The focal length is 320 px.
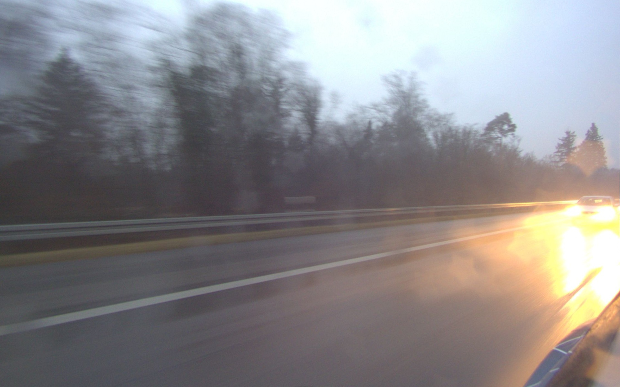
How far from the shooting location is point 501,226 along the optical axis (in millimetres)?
14317

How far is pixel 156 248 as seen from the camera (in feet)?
26.8

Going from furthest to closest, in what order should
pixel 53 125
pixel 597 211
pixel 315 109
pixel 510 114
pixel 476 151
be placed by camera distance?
pixel 510 114 > pixel 476 151 > pixel 597 211 > pixel 53 125 > pixel 315 109

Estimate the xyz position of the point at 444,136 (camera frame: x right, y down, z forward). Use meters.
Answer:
(27.72, -10.25, 64.07)

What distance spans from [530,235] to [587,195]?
9372 millimetres

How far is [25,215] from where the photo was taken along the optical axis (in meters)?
12.9

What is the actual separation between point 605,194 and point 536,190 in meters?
64.4

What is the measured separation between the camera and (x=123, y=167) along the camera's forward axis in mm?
13704

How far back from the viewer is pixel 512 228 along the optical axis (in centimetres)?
1372

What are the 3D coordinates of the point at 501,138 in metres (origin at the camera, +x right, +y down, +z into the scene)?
(45.21, -11.47, 73.91)

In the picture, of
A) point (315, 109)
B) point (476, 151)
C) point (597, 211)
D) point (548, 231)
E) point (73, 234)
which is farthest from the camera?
point (476, 151)

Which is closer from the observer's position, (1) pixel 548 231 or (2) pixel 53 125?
(1) pixel 548 231

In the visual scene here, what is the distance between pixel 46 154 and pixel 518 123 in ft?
284

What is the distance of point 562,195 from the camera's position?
53.6 meters

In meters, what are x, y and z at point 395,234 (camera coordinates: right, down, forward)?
(3.12, 1.51, 11.19)

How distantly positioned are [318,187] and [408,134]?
2022 centimetres

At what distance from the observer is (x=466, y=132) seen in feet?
178

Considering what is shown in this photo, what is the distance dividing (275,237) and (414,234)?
192 inches

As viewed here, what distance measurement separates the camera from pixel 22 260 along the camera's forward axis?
6.55 meters

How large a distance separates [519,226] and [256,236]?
11745mm

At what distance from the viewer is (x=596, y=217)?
1555 cm

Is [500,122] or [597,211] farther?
[500,122]

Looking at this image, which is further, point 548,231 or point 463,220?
point 463,220
